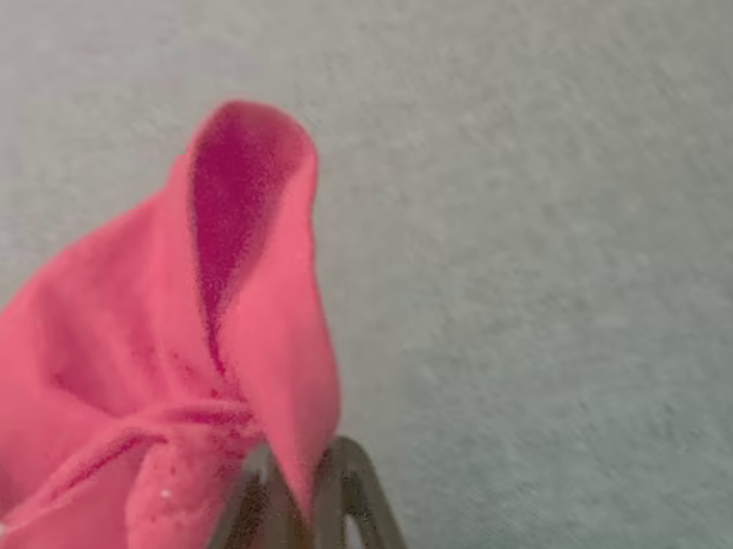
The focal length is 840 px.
(1) How far off is the spot at <456, 390> from whoever took this picture, in inches?
Solution: 7.1 inches
(2) The spot at <437, 374> is how far from the camera, in inches?
Solution: 7.2 inches
(3) Note to self: check how much farther the spot at <357, 102> is from the camera than the spot at <424, 458>. Answer in inches.
Solution: 2.2 inches
(4) Does the camera see the spot at <315, 4> from a shorter distance than the spot at <555, 395>? Write 1 for yes and 0 for no.
Solution: 0
(5) what depth is the spot at <533, 367> at
Answer in inches.
Solution: 7.0 inches
(6) Not the pixel distance, the real one: how far is the spot at <437, 374> from the spot at <315, 4>, in inches?
Solution: 5.1 inches
(7) Give the 3D distance separating the spot at <357, 102> and the spot at <456, 390>. Answer in inches.
Solution: 3.5 inches
